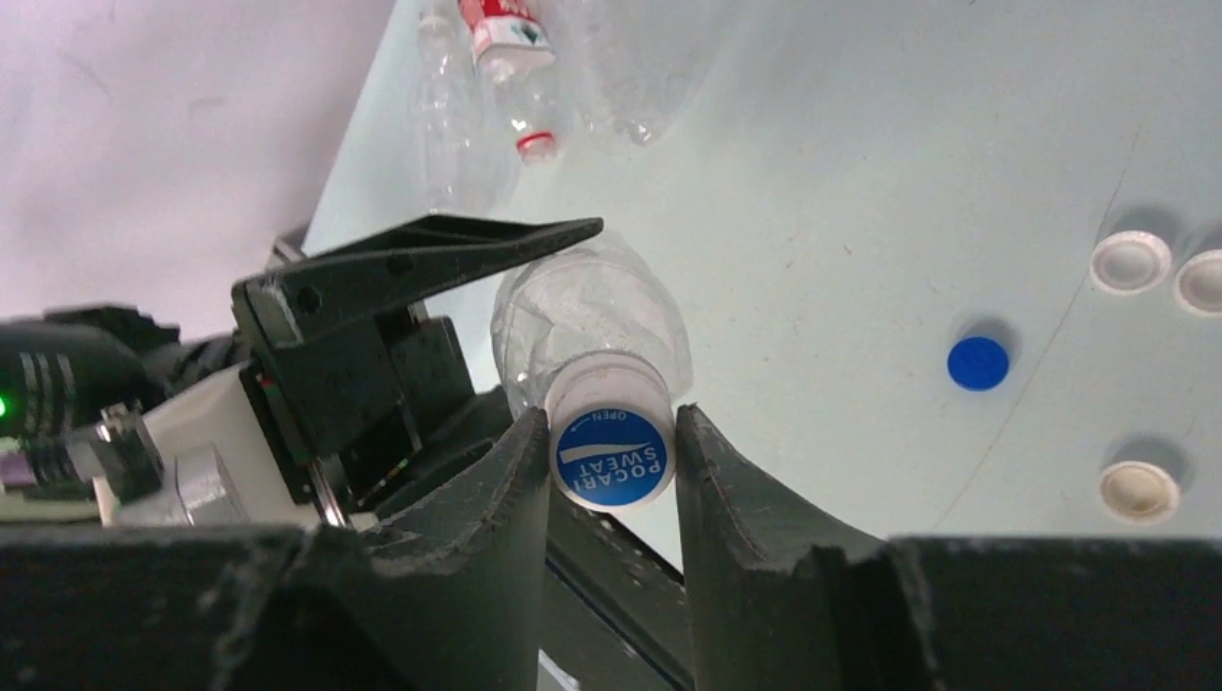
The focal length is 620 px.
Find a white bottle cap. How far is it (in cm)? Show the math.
Location: (608, 396)
Endpoints: (604, 354), (618, 510)
Apparent size = sqrt((618 - 604)^2 + (510 - 354)^2) = 157 px
Physical size ≈ 3.5 cm
Distance = focal length * physical size / apparent size = 620 * 3.5 / 157 = 13.8 cm
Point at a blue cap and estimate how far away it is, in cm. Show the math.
Location: (977, 360)
Endpoints: (978, 337), (978, 390)
Apparent size = 390 - 337 = 53 px
Physical size ≈ 2.9 cm
Distance = focal length * physical size / apparent size = 620 * 2.9 / 53 = 33.9 cm
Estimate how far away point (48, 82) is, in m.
0.52
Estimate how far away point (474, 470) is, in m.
0.10
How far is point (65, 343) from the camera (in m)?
0.20
